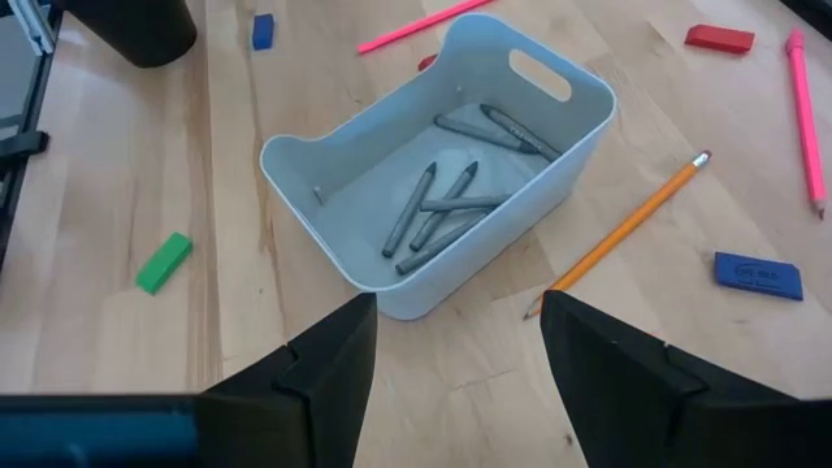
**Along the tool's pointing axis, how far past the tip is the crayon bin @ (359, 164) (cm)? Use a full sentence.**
Along where the gripper points, the separation between its tips and the crayon bin @ (359, 164) is 23.4 centimetres.

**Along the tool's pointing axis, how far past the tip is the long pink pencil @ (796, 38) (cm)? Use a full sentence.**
Along where the gripper points, the separation between its tips and the long pink pencil @ (796, 38) is 28.8 centimetres.

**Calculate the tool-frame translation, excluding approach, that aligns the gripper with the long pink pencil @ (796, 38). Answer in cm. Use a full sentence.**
Aligning the claw with the long pink pencil @ (796, 38) in the tool frame takes 30.5 centimetres right and 8.8 centimetres up.

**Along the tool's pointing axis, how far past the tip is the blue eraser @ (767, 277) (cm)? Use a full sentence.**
Along where the gripper points, the separation between its tips and the blue eraser @ (767, 277) is 13.9 centimetres.

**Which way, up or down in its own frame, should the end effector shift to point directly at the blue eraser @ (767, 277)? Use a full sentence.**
In the end effector's frame, the vertical direction toward the blue eraser @ (767, 277) is down.

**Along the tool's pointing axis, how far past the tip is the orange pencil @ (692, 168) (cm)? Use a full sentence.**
Along where the gripper points, the separation between its tips and the orange pencil @ (692, 168) is 20.6 centimetres.

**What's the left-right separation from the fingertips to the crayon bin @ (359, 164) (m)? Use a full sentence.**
To be in line with the crayon bin @ (359, 164), the fingertips should slide 0.057 metres left.

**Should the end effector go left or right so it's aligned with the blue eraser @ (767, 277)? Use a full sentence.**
With the gripper as reference, the blue eraser @ (767, 277) sits to the right.

